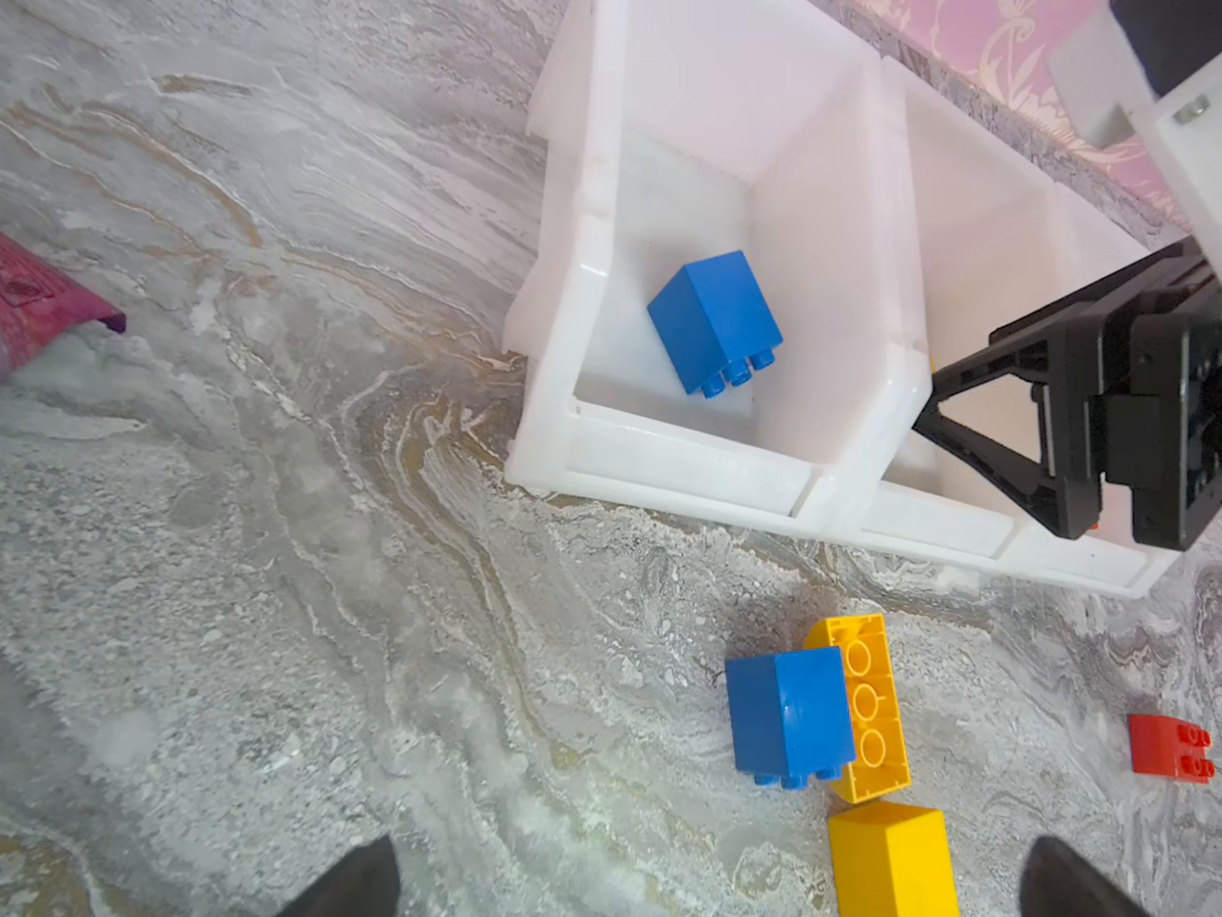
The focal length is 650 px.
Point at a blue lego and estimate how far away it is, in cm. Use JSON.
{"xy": [713, 317], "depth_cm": 24.1}
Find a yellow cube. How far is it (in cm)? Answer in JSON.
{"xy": [892, 865], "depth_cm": 23.1}
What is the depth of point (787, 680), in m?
0.225
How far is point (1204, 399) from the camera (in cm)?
18.0
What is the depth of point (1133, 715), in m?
0.393
